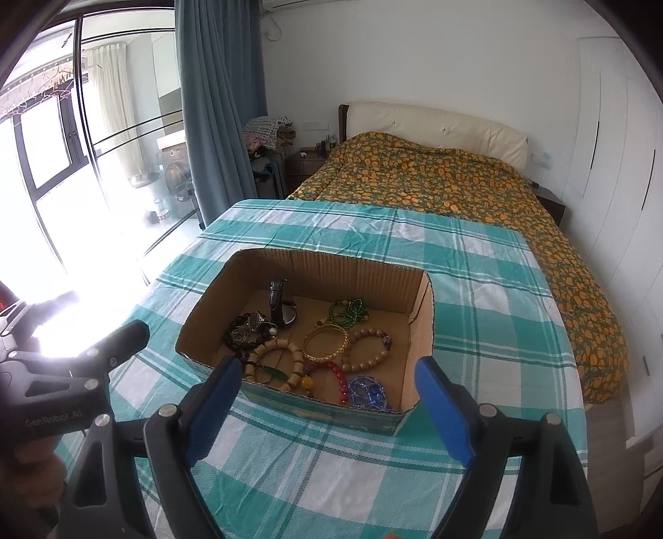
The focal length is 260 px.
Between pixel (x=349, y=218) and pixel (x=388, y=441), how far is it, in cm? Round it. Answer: approx. 52 cm
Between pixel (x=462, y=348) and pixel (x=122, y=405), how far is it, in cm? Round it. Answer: approx. 54 cm
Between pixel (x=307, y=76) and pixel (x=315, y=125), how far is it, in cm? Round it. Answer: approx. 53 cm
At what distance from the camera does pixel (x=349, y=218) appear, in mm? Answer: approx. 629 mm
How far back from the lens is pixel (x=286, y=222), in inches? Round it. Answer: approx. 25 in
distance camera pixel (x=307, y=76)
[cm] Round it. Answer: approx. 180 cm
